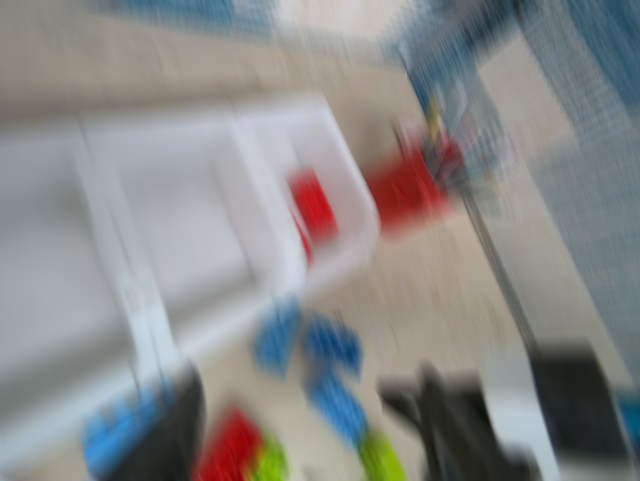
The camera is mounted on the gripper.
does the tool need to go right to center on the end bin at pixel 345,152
yep
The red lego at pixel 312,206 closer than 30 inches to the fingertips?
yep
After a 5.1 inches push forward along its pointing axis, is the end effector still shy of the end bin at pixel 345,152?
yep
